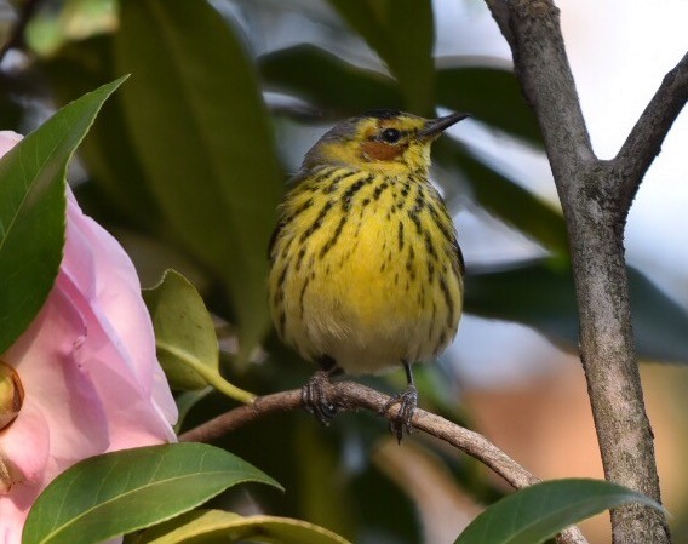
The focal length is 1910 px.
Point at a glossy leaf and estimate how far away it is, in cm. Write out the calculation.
Pixel: (546, 510)
Opposite edges: (454, 542), (653, 500)
Apparent size = √((653 - 454)² + (542 - 500)²) = 203 px
Actual size ≈ 4.2 cm
Depth = focal length × actual size / apparent size = 1910 × 4.2 / 203 = 39.5 cm
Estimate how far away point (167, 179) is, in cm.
58.3
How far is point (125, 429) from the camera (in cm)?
40.1
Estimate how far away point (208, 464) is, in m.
0.403
